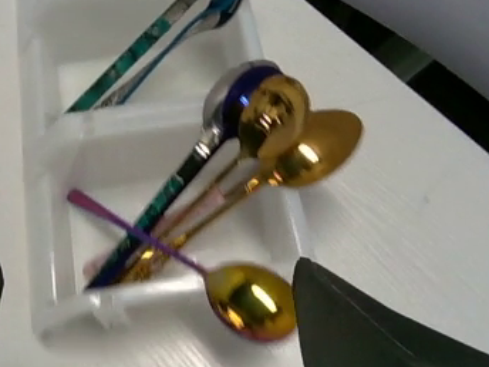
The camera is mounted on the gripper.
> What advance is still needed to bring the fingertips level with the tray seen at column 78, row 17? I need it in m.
0.312 m
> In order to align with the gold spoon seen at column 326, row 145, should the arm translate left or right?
right
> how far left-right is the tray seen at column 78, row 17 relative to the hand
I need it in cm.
6.7 cm left
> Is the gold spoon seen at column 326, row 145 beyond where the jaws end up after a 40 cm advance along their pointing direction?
nope
